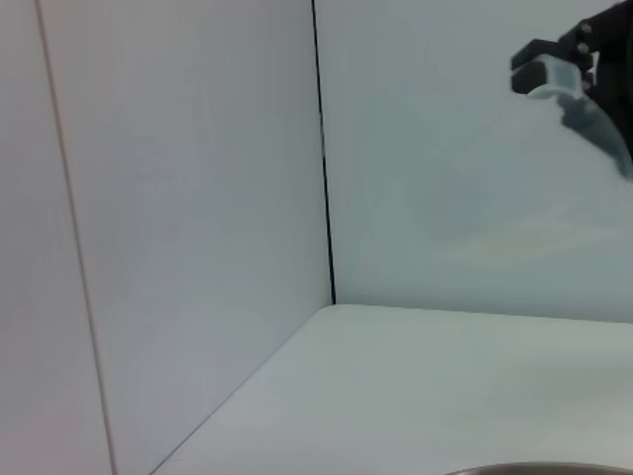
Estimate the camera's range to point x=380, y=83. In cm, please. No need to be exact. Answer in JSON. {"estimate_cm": 83}
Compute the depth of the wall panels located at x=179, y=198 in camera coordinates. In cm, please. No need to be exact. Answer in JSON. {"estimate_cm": 62}
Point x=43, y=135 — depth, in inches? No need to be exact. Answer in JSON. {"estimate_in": 19}
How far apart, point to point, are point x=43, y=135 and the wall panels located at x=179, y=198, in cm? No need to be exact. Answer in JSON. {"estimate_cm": 15}
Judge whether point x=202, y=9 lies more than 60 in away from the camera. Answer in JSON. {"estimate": false}
